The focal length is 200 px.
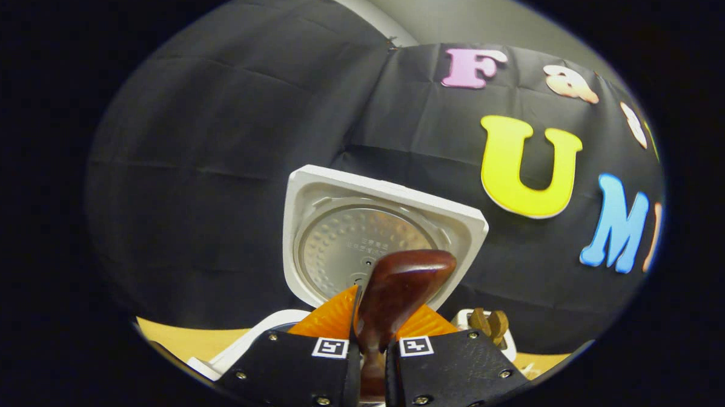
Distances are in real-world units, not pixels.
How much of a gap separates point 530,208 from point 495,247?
0.150 meters

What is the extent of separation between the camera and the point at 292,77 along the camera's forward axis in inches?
22.13

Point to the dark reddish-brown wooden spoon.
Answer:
(394, 291)

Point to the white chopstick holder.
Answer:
(488,330)

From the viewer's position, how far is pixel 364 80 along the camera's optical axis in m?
0.706

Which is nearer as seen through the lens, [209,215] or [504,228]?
[504,228]

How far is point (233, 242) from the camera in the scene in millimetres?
598

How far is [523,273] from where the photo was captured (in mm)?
334

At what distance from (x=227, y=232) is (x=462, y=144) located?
2.812 feet

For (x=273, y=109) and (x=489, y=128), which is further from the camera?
(x=273, y=109)

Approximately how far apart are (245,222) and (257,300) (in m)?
0.409

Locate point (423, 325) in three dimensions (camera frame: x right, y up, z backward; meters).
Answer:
(0.031, -0.073, -0.080)

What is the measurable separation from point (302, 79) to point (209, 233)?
29.09 inches

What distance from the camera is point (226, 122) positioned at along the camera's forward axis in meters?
0.503

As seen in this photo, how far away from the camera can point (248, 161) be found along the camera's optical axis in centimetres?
58.5

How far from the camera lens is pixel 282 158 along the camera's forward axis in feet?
2.107

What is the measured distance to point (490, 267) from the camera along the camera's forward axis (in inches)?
15.41

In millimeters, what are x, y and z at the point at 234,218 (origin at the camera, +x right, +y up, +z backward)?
(-464, -58, -591)

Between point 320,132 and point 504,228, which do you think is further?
point 320,132
